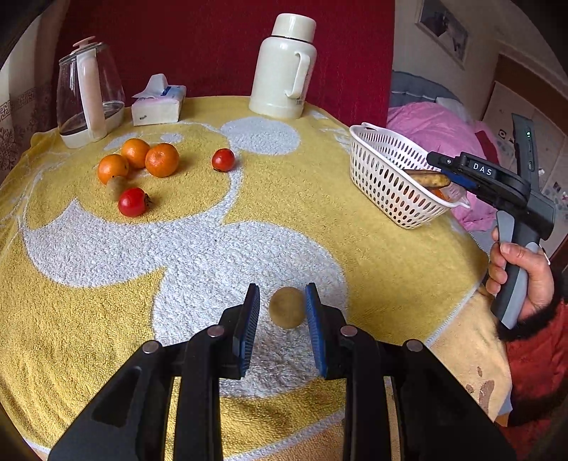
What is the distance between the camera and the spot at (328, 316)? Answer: About 9.2cm
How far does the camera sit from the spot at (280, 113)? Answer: About 41.5cm
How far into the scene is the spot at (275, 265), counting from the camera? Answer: About 17.4cm
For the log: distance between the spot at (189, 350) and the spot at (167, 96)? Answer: About 41.6cm
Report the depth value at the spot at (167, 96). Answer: About 30.1cm
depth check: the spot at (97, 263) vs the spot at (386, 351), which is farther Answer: The spot at (97, 263)
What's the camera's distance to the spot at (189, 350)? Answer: About 6.6cm
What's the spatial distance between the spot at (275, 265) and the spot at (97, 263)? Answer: About 15.7cm
